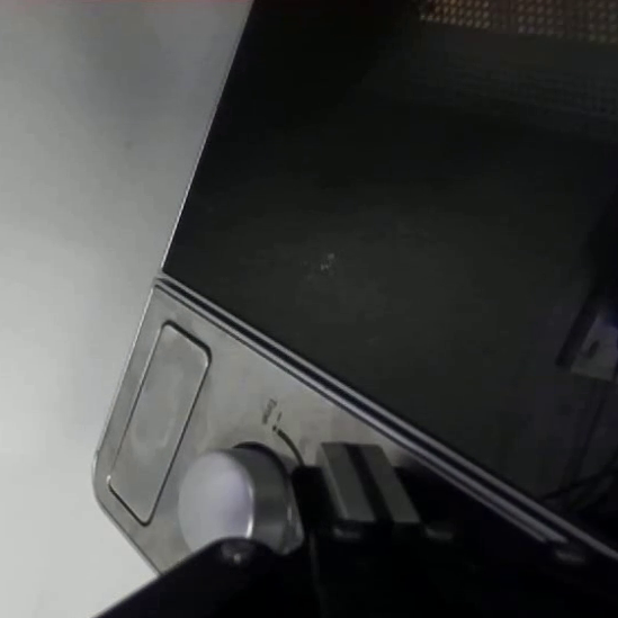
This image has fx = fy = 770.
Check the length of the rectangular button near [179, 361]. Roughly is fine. 6 cm
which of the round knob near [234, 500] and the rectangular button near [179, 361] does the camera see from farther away the rectangular button
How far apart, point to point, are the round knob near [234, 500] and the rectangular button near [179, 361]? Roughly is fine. 6 cm
